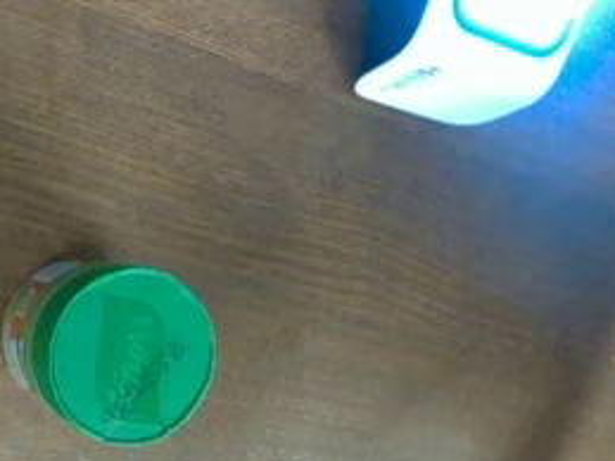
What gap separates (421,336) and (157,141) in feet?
0.627

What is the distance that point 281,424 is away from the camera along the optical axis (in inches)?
15.87

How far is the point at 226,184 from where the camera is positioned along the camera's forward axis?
15.18 inches

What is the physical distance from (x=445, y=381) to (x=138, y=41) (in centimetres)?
25.8

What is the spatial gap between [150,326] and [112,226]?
92mm

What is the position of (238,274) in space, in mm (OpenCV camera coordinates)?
(-36, 22, 389)

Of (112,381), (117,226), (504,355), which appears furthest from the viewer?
(504,355)

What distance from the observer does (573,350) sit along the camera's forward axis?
0.523m

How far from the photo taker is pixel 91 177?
1.136ft

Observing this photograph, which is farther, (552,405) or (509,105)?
(552,405)

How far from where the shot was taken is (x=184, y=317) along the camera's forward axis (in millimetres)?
282

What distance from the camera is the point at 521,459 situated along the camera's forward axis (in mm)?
499

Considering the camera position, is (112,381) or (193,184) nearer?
(112,381)

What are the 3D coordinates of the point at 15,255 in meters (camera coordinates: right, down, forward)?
(-0.129, 0.010, 0.326)

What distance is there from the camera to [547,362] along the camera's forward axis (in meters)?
0.511

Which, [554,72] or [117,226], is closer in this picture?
[117,226]

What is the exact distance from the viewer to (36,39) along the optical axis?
33.3 cm

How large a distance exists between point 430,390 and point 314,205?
0.133 meters

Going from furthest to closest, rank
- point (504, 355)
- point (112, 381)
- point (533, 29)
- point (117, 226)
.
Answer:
point (504, 355), point (533, 29), point (117, 226), point (112, 381)

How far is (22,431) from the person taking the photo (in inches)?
12.86

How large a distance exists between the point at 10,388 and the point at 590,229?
0.374 m

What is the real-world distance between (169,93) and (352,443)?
8.33 inches

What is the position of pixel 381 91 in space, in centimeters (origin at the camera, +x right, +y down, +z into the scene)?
(3.5, -7.1, 42.1)
